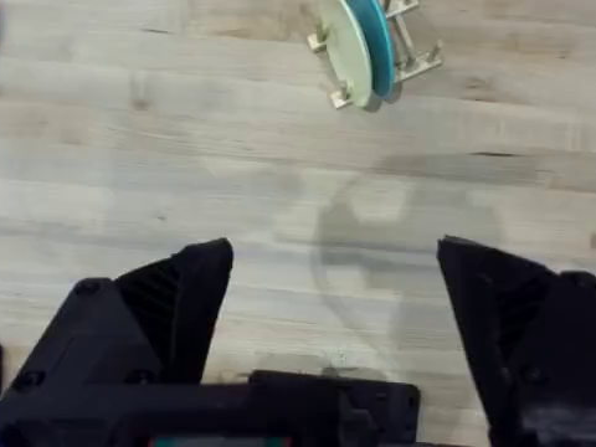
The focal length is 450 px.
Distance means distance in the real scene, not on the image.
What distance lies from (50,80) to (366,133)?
366 millimetres

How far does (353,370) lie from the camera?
1.755ft

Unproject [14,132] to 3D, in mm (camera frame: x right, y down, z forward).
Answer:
(-325, -105, 546)

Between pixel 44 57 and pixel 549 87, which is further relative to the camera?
pixel 44 57

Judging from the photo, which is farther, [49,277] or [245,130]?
[49,277]

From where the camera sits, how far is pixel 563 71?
485mm

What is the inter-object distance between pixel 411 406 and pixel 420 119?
13.07 inches

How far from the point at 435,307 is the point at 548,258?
0.463 feet

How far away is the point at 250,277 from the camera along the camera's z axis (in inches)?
21.12

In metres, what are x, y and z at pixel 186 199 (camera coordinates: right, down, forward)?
(-0.127, -0.028, 0.535)

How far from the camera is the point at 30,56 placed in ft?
1.76

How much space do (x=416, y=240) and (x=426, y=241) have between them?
1.2 centimetres

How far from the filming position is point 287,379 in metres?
0.54

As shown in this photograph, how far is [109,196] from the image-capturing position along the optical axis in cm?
54.3

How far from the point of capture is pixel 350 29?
408mm

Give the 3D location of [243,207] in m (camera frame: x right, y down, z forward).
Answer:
(-0.061, -0.018, 0.530)

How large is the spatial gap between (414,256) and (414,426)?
20.0 centimetres

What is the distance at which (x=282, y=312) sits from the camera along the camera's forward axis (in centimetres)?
53.6

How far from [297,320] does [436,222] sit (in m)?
0.20

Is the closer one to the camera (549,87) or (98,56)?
(549,87)

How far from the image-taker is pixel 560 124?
490mm
